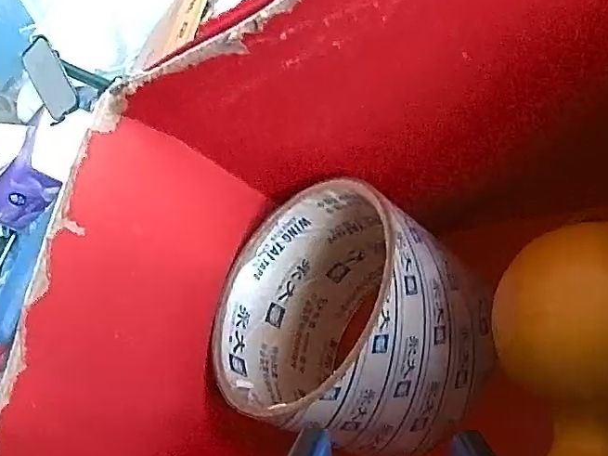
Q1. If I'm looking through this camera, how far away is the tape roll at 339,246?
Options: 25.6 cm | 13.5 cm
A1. 25.6 cm

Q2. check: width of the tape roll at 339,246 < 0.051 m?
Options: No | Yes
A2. No

